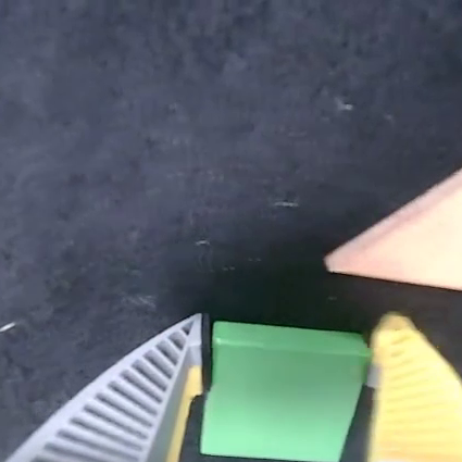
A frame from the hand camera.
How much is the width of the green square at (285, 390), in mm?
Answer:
32
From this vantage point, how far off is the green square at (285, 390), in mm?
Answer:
107
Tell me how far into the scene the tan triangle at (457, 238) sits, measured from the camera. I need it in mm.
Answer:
102
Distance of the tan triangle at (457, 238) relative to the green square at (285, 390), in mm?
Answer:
48
